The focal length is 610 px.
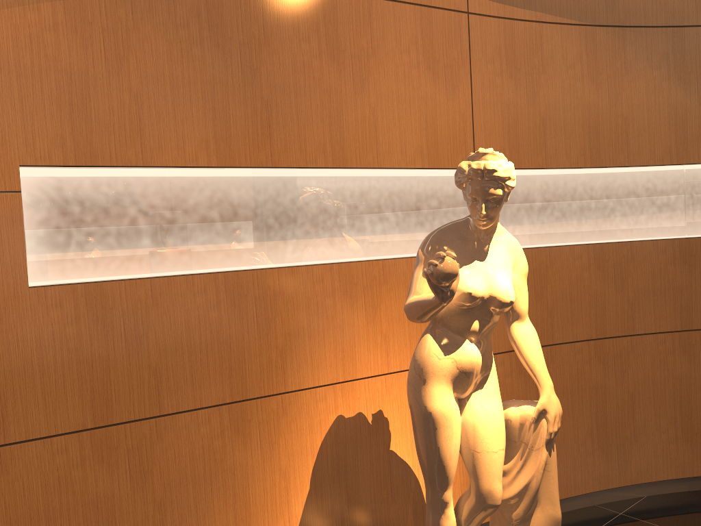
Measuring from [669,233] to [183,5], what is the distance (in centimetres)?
273

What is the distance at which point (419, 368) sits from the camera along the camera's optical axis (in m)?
2.16

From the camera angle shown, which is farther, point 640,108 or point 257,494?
point 640,108

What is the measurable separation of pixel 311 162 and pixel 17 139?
108cm

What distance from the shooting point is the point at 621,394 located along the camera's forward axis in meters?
3.32

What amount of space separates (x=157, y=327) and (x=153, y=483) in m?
0.58

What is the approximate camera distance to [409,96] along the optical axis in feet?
9.06

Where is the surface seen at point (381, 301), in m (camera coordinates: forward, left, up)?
(2.70, -0.14, -0.17)

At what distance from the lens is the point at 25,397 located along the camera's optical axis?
2.03 metres

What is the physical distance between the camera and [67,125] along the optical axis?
208 centimetres

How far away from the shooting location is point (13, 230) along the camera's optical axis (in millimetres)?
2009

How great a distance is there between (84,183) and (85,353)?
590 mm

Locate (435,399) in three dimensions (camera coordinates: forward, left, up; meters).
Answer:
(2.13, -0.30, -0.48)

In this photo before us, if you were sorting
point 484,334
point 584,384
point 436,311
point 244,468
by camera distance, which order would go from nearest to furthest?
point 436,311 < point 484,334 < point 244,468 < point 584,384

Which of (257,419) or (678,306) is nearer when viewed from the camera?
(257,419)

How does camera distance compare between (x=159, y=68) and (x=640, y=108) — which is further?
(x=640, y=108)

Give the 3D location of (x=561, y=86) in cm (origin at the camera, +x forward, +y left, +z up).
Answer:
(316, -109, 92)

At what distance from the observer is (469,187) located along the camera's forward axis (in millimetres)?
2068

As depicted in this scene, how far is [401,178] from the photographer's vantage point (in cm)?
275

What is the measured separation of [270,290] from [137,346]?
55 centimetres

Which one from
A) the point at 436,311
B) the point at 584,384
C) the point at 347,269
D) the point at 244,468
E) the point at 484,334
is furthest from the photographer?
the point at 584,384

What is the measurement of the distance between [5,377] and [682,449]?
3.37m

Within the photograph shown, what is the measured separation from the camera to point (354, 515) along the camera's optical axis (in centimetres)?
265
